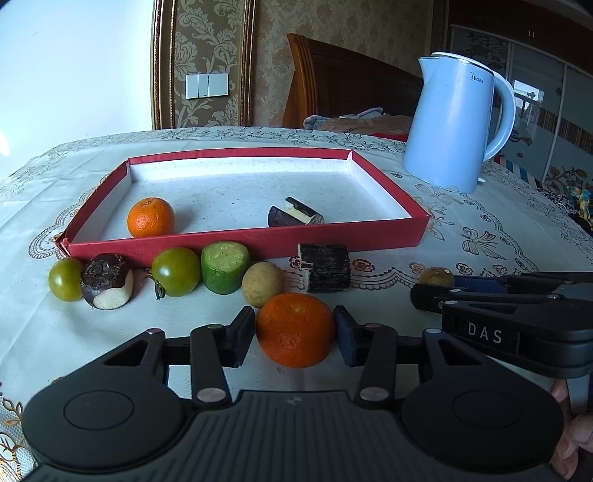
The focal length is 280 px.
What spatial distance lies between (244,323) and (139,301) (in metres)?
0.099

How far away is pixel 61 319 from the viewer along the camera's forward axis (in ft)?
0.467

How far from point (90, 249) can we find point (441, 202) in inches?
16.04

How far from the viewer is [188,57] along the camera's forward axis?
0.742 metres

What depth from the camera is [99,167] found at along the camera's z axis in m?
0.381

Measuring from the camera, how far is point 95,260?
0.551ft

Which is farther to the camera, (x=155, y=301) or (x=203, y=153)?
(x=203, y=153)

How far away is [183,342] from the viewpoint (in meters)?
0.094

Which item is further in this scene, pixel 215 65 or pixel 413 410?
pixel 215 65

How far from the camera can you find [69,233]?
17.9cm

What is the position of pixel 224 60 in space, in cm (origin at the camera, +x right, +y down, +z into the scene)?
(-25.8, -69.7, 84.6)

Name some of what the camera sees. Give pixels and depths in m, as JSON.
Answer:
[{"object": "dark stub", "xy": [326, 267], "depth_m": 0.179}, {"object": "brown fruit", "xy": [437, 276], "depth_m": 0.184}, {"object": "orange", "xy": [294, 333], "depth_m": 0.127}, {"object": "red tray", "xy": [244, 239], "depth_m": 0.198}, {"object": "blue kettle", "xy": [456, 122], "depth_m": 0.358}, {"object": "tan fruit", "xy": [263, 283], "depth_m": 0.171}]

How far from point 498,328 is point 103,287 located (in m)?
0.223

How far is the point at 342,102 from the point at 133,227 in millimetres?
1374

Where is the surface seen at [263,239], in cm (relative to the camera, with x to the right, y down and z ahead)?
(-2.2, -0.5, 20.3)

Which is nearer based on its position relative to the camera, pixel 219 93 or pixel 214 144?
pixel 214 144

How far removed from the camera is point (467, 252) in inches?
9.99

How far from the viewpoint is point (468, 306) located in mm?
119
